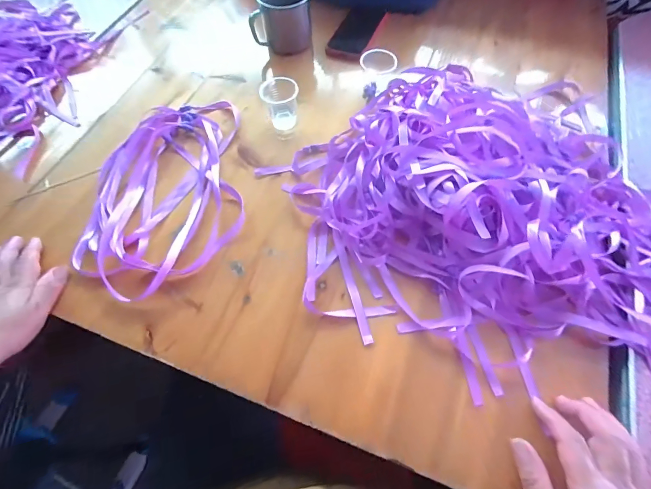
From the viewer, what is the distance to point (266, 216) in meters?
0.414

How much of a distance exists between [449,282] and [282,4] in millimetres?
489

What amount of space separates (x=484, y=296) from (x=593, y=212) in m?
0.163

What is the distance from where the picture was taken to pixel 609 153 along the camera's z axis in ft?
1.446

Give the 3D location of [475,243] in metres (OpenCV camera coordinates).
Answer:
(0.158, -0.001, 0.351)

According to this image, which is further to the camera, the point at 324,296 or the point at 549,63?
the point at 549,63

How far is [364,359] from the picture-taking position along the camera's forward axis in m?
0.335

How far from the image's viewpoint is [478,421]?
30.7cm

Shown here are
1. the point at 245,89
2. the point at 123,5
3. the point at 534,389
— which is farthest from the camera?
the point at 123,5

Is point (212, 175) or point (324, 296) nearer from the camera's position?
point (324, 296)

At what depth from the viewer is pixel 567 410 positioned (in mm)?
297

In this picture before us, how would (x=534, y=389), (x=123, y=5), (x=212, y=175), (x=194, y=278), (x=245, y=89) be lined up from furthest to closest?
(x=123, y=5) > (x=245, y=89) > (x=212, y=175) > (x=194, y=278) > (x=534, y=389)

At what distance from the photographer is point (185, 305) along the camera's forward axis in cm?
36.2

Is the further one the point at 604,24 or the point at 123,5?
the point at 123,5

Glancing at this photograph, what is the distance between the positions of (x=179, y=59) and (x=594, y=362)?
2.425ft

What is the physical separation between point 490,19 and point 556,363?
0.582 m

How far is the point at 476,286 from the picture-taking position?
1.151ft

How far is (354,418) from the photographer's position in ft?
1.023

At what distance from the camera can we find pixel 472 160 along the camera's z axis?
0.364 meters

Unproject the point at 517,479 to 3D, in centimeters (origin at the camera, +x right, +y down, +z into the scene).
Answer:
(16.3, 19.9, 28.2)

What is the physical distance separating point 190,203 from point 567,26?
690 mm

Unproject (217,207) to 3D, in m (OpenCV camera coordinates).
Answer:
(-0.135, -0.046, 0.416)

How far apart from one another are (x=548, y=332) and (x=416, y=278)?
0.137m
